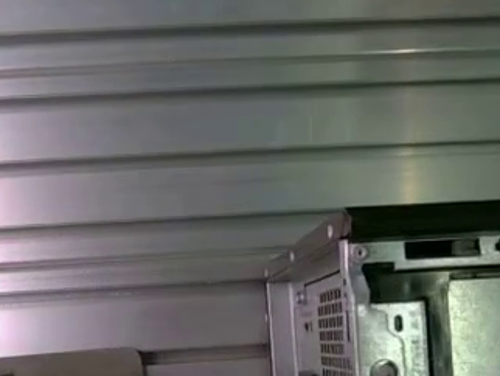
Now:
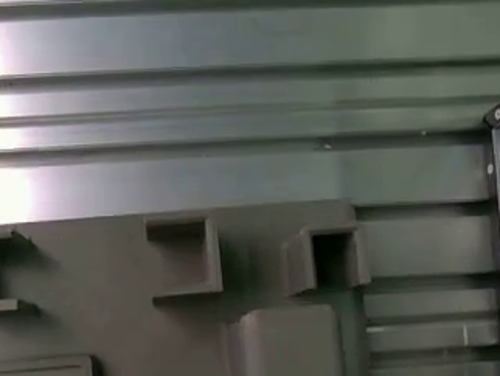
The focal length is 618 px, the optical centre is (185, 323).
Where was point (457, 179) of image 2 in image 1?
[242, 323]
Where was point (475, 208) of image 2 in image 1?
[256, 351]
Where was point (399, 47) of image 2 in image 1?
[187, 204]
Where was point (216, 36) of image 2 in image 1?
[19, 198]
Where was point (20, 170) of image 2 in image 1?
out of view
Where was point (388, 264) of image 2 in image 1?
out of view
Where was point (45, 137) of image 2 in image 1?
out of view
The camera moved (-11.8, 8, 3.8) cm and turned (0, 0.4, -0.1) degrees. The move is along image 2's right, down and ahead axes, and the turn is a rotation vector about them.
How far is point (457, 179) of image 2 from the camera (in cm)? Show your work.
Same point in image 1: (242, 323)
Lens distortion: small
With the camera's turn undone = (242, 323) rotated by (0, -0.4, 0.1) degrees = (238, 323)
Shift in x = 238 - 457 = -219 px
Pixels from centre = 238 - 185 = 53 px
Depth = (focal length * move right - pixels from centre * move ahead) / shift = (618 * (-11.8) - 53 * 3.8) / (-219) = (-7292.4 - 201.4) / (-219) = -7493.8 / (-219) = 34.2 cm
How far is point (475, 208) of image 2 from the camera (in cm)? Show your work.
Same point in image 1: (256, 351)
Lens distortion: small
With the camera's turn undone = (256, 351) rotated by (0, -0.4, 0.1) degrees = (252, 351)
Shift in x = 252 - 475 = -223 px
Pixels from centre = 252 - 185 = 67 px
Depth = (focal length * move right - pixels from centre * move ahead) / shift = (618 * (-11.8) - 67 * 3.8) / (-223) = (-7292.4 - 254.6) / (-223) = -7547 / (-223) = 33.8 cm
